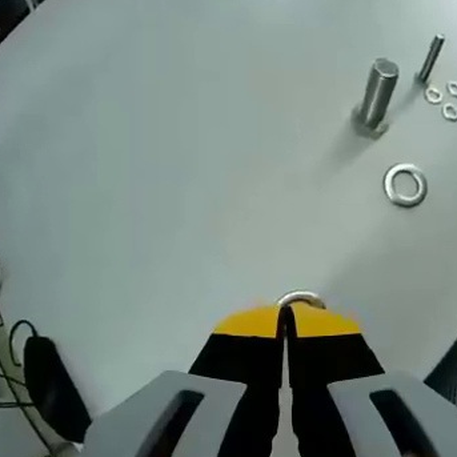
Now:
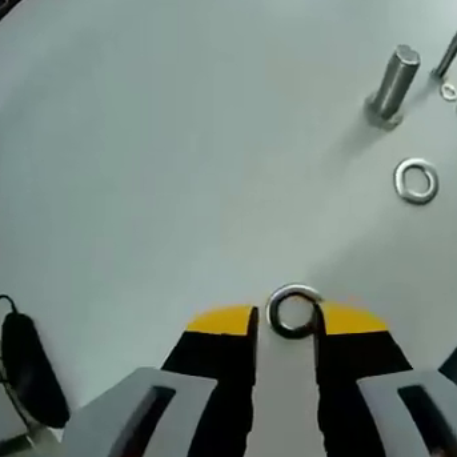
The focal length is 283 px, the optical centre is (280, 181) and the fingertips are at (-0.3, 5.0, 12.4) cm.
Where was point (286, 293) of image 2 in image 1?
[290, 300]
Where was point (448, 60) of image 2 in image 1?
[429, 64]
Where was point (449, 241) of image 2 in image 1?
[440, 242]
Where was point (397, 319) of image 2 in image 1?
[389, 324]
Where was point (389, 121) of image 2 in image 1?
[376, 130]
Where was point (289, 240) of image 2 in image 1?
[289, 251]
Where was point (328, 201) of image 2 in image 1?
[322, 212]
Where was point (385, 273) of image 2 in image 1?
[380, 277]
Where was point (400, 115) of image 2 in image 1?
[385, 123]
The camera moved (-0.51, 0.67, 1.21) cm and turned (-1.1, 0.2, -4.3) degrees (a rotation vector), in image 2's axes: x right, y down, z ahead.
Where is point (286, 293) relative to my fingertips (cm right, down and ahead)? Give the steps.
In image 1: (290, 300)
Lens distortion: small
Corrected for the turn = (290, 300) rotated by (1.1, -0.2, 4.3) degrees = (280, 294)
Parallax in x = 280 − 286 = -6 px, too small to triangulate
Depth ≈ 17.0 cm
Right of the camera ≈ 0.4 cm
Down from the camera ≈ 7.2 cm
From the fingertips = (right, down, depth) − fingertips = (0.4, 7.2, 17.0) − (-0.3, 5.0, 12.4) = (0.7, 2.2, 4.6) cm
Between the fingers? no
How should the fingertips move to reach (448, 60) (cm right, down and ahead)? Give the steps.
In image 1: (429, 64)
Lens distortion: too large to triangulate
Depth ≈ 20.1 cm
Right of the camera ≈ 14.7 cm
Down from the camera ≈ -10.6 cm
From the fingertips = (right, down, depth) − fingertips = (14.7, -10.6, 20.1) − (-0.3, 5.0, 12.4) = (15.0, -15.6, 7.7) cm
Between the fingers? no
